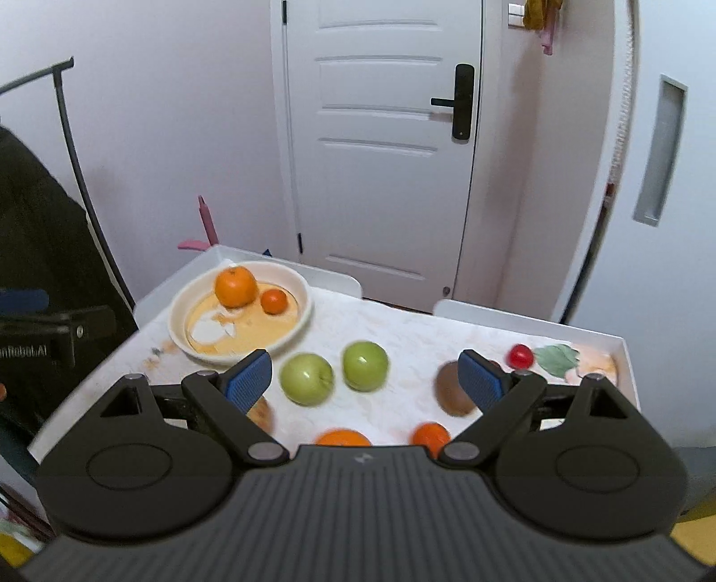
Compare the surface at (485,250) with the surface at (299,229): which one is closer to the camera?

The surface at (485,250)

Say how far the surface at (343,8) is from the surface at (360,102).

0.405 metres

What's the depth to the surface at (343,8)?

0.953 metres

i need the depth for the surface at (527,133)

0.980 metres

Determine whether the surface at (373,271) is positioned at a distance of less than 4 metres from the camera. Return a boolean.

True

